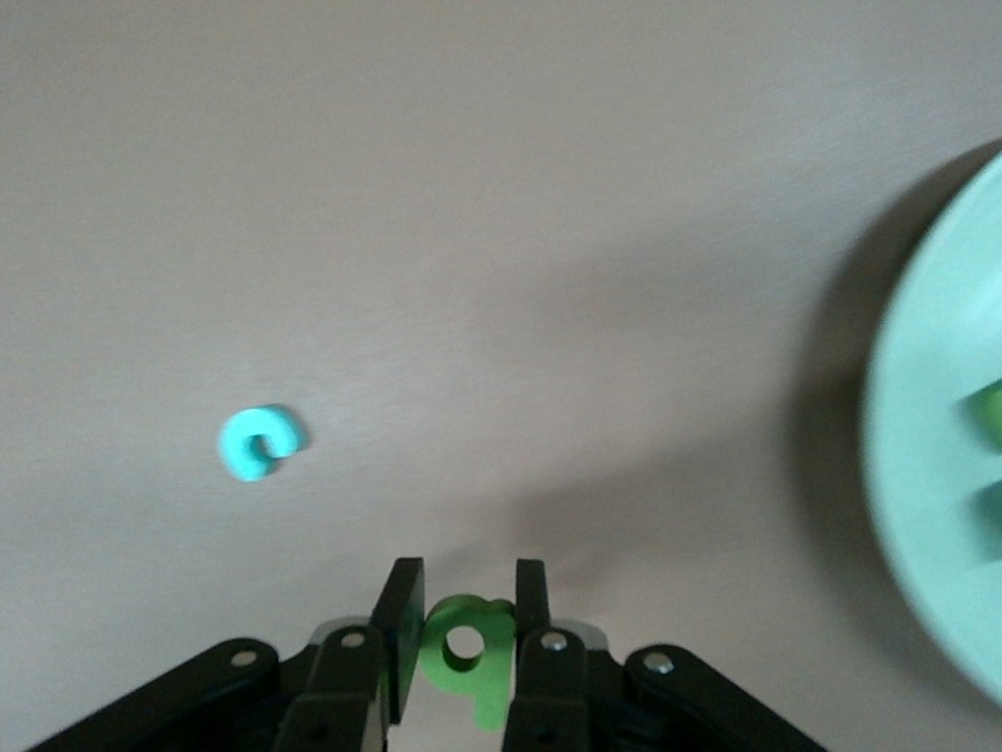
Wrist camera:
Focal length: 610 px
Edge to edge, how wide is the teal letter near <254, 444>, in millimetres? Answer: 28 mm wide.
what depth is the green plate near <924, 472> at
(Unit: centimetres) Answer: Approximately 18.3 cm.
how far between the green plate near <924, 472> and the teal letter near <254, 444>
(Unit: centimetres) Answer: The distance is about 21.4 cm.
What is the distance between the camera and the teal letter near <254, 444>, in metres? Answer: It's about 0.206 m away.
